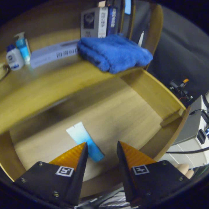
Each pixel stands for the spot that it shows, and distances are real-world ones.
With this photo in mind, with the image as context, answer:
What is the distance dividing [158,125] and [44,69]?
0.405 metres

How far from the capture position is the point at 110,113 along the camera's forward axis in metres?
0.275

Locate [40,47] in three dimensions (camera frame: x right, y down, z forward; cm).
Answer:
(-27.8, -29.3, 27.0)

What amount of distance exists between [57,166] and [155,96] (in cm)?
30.8

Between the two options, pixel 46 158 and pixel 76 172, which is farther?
pixel 46 158

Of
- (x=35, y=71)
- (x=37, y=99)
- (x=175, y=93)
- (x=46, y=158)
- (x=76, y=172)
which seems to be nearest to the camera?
(x=76, y=172)

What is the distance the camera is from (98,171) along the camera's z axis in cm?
17.9

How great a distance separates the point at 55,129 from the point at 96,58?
8.99 inches

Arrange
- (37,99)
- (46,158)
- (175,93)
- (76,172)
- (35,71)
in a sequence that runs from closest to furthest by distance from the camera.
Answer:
1. (76,172)
2. (37,99)
3. (46,158)
4. (35,71)
5. (175,93)

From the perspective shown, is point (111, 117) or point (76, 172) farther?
point (111, 117)

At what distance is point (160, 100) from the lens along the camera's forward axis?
259 mm

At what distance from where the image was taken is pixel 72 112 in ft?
0.855

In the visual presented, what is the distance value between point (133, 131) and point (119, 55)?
230 mm

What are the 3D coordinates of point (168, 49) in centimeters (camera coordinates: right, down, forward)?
(63.9, -64.2, 61.5)

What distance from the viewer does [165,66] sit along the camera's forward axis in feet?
2.633

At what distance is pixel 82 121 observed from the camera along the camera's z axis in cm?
25.0

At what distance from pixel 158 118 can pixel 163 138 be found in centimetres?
12.6

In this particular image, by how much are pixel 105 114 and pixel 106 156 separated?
134 millimetres

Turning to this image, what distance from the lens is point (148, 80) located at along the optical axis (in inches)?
10.39

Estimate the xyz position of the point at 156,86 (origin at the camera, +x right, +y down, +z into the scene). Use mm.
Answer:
(154, -64, 250)

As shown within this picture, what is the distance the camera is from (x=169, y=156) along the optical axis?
0.440 meters

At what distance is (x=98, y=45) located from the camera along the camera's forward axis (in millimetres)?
181

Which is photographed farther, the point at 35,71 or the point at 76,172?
the point at 35,71
